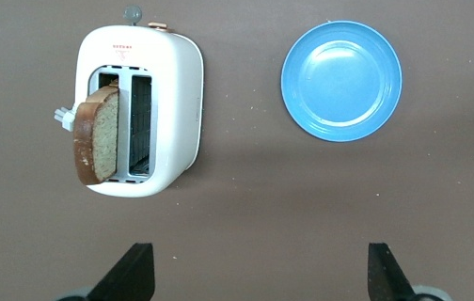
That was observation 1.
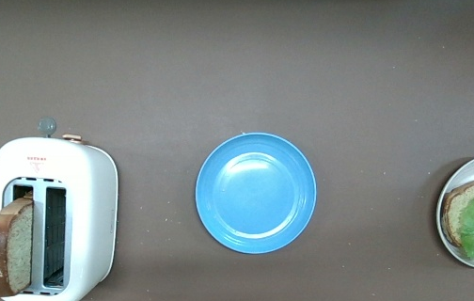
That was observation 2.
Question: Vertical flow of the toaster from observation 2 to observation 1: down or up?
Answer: up

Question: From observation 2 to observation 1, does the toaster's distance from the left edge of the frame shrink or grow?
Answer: grow

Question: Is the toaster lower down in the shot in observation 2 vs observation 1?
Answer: yes

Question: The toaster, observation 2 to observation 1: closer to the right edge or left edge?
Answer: right edge

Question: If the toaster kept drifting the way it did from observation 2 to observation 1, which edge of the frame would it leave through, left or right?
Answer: right

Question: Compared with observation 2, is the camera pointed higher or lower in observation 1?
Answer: lower

